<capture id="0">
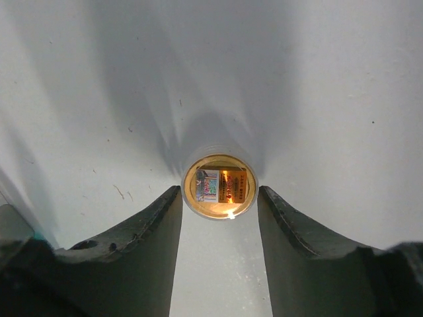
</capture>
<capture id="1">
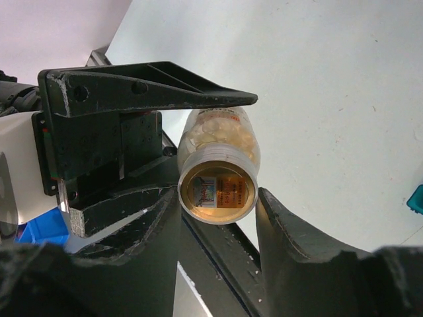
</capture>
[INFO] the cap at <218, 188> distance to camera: 13.7 cm.
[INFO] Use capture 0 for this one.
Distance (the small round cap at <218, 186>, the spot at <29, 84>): 10.7 cm.
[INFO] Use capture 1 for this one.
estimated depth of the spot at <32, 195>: 15.9 cm.
